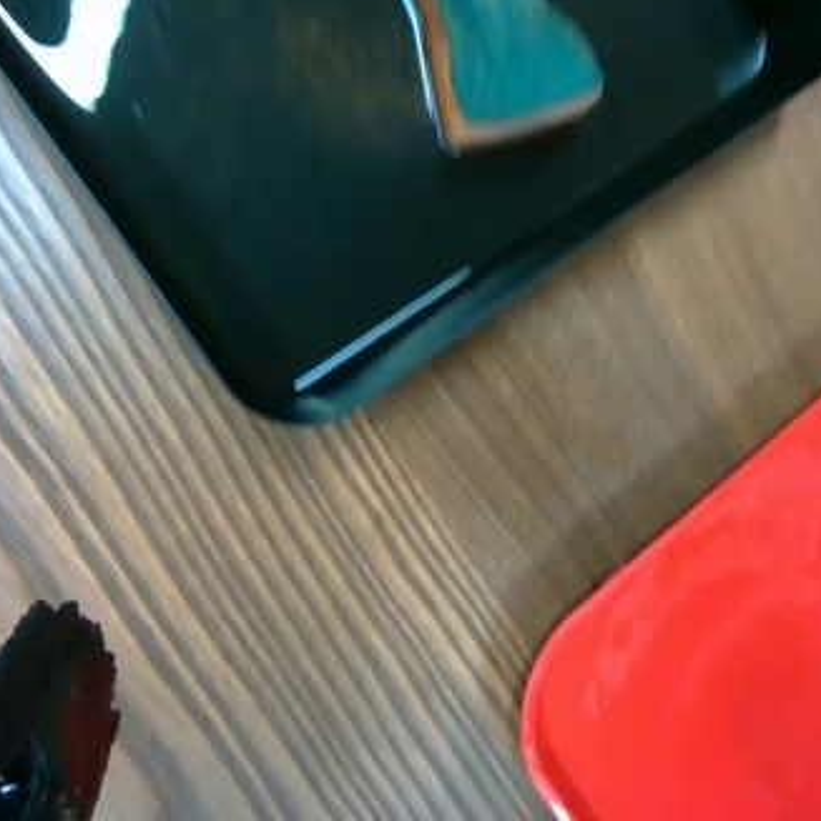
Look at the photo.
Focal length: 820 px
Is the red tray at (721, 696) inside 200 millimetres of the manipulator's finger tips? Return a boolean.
false
